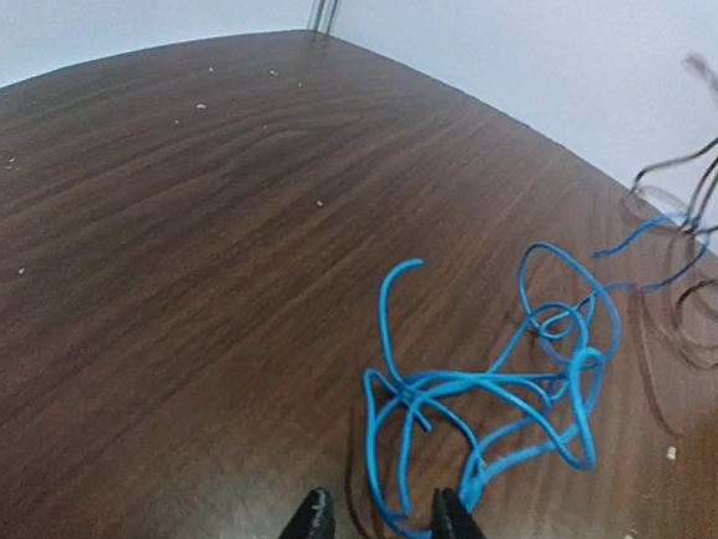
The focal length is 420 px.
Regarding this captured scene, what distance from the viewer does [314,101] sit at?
324mm

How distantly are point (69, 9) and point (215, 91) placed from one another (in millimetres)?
194

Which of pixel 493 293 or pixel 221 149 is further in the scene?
pixel 221 149

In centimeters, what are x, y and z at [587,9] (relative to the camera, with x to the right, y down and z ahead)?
(27.3, -32.2, 39.2)

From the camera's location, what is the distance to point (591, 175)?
403 mm

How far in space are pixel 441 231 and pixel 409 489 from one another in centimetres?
14.7

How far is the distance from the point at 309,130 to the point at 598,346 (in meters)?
0.229

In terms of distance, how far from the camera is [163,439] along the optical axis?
0.110 m

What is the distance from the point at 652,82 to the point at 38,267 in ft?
1.938

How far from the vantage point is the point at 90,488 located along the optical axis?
9.2 cm

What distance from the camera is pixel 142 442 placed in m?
0.107

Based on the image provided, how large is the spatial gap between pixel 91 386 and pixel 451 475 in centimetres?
12.3

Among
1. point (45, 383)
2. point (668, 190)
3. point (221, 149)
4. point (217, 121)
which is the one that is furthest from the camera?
point (668, 190)

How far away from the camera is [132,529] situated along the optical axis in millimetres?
88

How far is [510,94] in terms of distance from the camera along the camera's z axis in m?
0.496

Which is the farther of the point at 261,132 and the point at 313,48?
the point at 313,48

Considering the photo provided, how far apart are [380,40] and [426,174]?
0.392 metres

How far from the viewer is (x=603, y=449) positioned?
0.478 ft

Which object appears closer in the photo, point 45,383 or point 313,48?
point 45,383

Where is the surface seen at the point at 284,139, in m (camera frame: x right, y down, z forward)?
(-0.049, -0.085, 0.263)

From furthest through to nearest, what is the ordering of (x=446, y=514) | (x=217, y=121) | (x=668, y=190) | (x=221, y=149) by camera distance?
(x=668, y=190)
(x=217, y=121)
(x=221, y=149)
(x=446, y=514)

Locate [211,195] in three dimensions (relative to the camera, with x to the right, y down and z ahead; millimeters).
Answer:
(-74, -38, 201)

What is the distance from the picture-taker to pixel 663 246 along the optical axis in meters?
0.329
